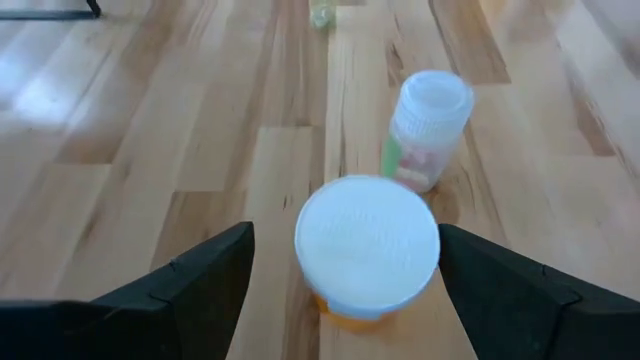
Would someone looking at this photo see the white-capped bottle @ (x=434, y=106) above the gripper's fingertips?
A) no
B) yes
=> B
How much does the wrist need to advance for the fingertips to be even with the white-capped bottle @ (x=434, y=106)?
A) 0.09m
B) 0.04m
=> B
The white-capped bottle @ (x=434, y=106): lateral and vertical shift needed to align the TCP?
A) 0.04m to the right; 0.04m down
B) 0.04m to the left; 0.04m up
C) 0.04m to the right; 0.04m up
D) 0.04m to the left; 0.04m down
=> C
